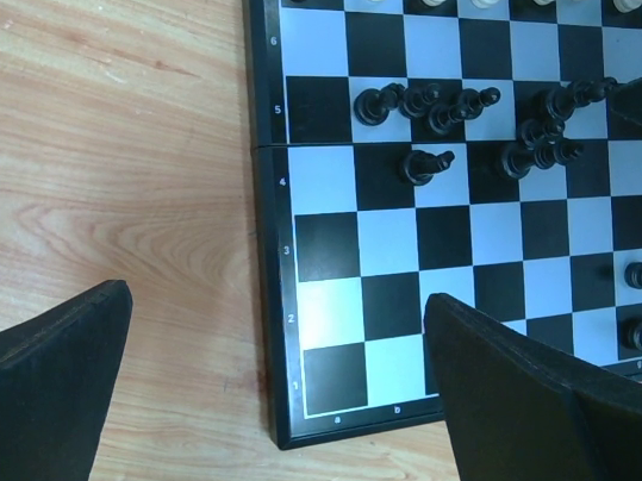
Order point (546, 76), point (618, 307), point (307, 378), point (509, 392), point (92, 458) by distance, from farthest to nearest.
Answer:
point (618, 307) → point (546, 76) → point (307, 378) → point (92, 458) → point (509, 392)

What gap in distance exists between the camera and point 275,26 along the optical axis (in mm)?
234

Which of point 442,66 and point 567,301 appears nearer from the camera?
point 442,66

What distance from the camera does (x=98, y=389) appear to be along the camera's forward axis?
122 millimetres

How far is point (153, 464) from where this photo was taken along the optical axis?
0.23 meters

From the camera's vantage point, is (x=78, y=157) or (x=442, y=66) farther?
(x=442, y=66)

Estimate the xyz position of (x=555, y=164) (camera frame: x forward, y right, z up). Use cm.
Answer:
(28.7, 12.6, 4.1)

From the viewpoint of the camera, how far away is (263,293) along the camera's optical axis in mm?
244

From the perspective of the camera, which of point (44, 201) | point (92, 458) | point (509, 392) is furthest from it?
point (44, 201)

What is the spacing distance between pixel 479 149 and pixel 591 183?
0.08 metres

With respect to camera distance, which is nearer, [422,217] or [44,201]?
[44,201]

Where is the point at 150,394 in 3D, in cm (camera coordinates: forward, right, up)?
(23.3, -7.9, -7.2)

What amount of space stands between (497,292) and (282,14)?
6.95 inches

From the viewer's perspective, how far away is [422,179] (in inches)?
10.05

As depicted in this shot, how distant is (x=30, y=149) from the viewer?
21.2 cm

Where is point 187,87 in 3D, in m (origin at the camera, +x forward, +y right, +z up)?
(0.236, -0.063, 0.072)

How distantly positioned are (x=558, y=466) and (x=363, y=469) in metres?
0.21

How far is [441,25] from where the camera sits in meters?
0.26

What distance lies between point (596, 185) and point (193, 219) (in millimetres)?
224

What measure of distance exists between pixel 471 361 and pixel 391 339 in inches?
5.65

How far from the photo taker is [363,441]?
271 millimetres

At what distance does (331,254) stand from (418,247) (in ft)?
0.15

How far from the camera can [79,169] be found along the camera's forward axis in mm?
220
